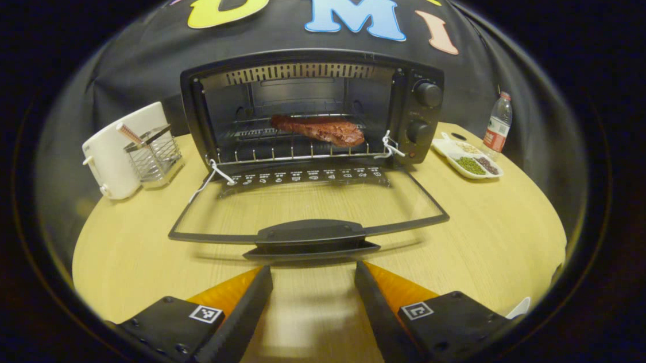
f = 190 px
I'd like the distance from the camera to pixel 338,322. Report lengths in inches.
4.4

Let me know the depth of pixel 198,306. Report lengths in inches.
2.2

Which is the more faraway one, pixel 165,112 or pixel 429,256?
pixel 165,112

